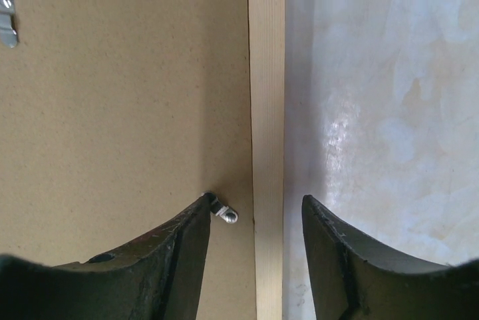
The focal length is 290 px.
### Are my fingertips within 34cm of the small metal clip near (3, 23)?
yes

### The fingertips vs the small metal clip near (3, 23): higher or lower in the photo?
lower

